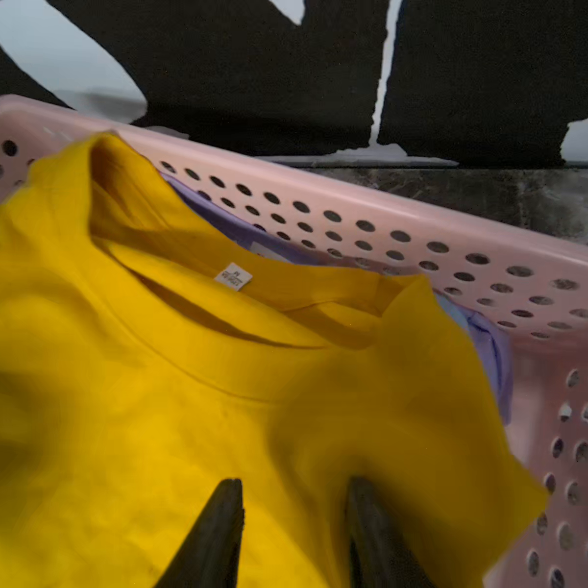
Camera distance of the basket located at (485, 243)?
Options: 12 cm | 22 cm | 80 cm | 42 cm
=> 12 cm
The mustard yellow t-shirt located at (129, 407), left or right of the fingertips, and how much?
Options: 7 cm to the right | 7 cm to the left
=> 7 cm to the left
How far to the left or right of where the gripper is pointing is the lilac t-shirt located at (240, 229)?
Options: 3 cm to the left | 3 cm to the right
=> 3 cm to the left
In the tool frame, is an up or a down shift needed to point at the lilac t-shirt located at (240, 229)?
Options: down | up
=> up
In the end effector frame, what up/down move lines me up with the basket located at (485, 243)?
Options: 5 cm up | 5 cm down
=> 5 cm up
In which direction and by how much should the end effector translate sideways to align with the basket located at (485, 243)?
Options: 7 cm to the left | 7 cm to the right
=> 7 cm to the right
